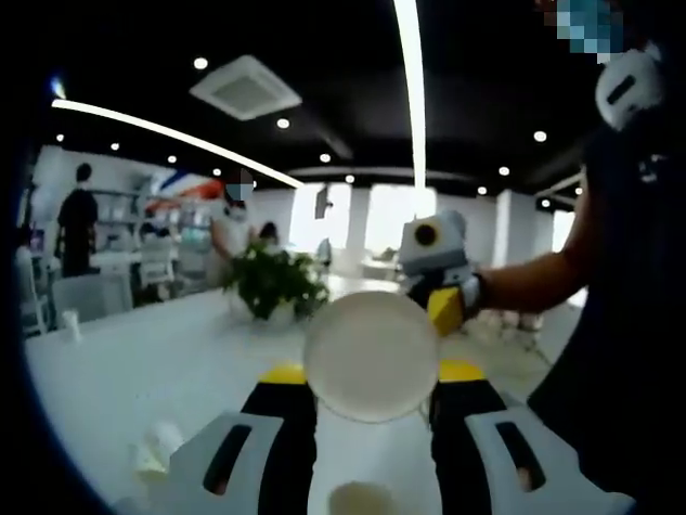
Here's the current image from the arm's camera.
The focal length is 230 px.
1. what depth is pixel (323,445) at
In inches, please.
about 12.0 inches
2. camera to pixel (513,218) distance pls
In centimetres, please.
about 378.5 centimetres
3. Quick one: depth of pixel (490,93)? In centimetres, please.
about 161.2 centimetres
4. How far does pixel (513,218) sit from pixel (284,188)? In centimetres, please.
about 594.0 centimetres
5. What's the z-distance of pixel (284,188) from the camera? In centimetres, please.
about 639.3 centimetres
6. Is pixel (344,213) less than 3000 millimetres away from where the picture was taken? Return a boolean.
false
